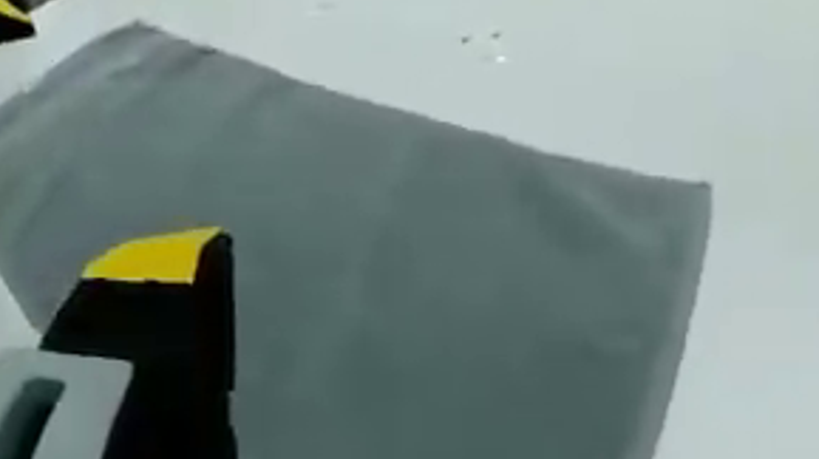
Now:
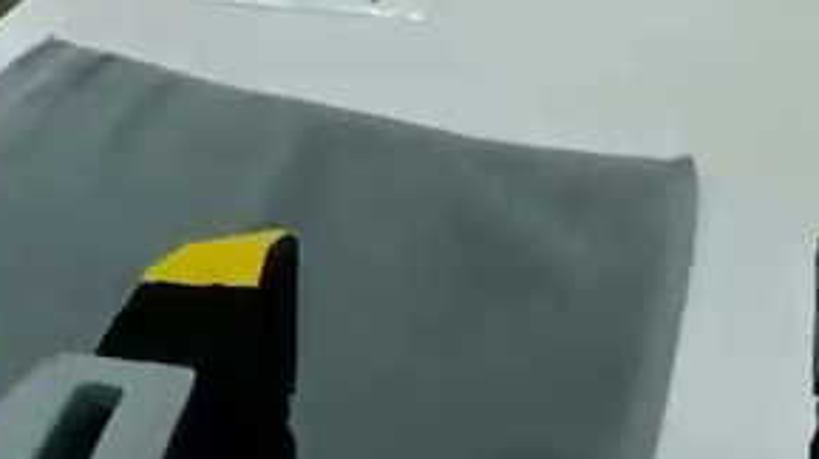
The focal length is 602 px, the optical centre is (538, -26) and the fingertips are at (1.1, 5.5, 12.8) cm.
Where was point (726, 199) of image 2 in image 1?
[727, 223]
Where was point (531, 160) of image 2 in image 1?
[591, 177]
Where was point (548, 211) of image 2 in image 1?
[604, 213]
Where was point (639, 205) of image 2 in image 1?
[668, 215]
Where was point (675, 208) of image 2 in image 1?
[695, 223]
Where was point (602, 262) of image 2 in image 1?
[642, 250]
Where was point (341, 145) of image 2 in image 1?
[430, 149]
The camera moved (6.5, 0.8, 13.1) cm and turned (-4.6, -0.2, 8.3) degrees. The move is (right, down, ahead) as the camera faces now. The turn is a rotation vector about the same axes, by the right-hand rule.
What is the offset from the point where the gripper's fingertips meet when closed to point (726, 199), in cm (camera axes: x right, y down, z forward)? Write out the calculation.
In image 1: (727, 223)
Lens distortion: too large to triangulate
Depth ≈ 25.9 cm
Right of the camera ≈ 8.8 cm
Down from the camera ≈ 10.6 cm
From the fingertips = (right, down, depth) − fingertips = (8.8, 10.6, 25.9) − (1.1, 5.5, 12.8) = (7.7, 5.1, 13.1) cm
Would the fingertips close on that exact spot? no
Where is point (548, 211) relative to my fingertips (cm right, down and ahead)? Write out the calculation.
In image 1: (604, 213)
Lens distortion: too large to triangulate
Depth ≈ 27.4 cm
Right of the camera ≈ 0.5 cm
Down from the camera ≈ 11.4 cm
From the fingertips = (right, down, depth) − fingertips = (0.5, 11.4, 27.4) − (1.1, 5.5, 12.8) = (-0.6, 5.9, 14.6) cm
Would the fingertips close on that exact spot? no
